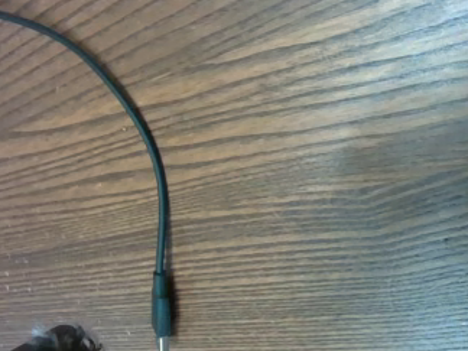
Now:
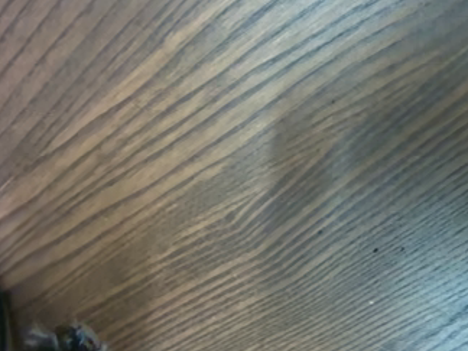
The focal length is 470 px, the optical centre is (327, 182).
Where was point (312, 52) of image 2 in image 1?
out of view
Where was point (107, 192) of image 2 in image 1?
[254, 122]
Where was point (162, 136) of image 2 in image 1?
[333, 90]
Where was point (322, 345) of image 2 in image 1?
[395, 343]
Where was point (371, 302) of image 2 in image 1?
[464, 323]
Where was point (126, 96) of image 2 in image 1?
[316, 39]
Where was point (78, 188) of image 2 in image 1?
[228, 107]
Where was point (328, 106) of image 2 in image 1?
out of view
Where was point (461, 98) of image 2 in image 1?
out of view
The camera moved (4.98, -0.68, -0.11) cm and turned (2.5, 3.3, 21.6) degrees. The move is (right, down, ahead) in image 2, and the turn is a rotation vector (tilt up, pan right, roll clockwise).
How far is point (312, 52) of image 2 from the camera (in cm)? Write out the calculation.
In image 1: out of view, so can't triangulate
Depth: about 18.1 cm
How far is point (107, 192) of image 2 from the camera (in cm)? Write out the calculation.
In image 1: (254, 122)
Lens distortion: small
With the camera's turn undone = (254, 122) rotated by (-2.5, -3.3, -21.6) degrees = (214, 178)
Parallax in x = 214 - 107 = 107 px
Pixels from centre = 214 - 327 = -113 px
Depth = (focal length * move right - pixels from centre * move ahead) / parallax = (470 * 4.98 - (-113) * (-0.11)) / 107 = (2340.6 - 12.43) / 107 = 2328.17 / 107 = 21.8 cm
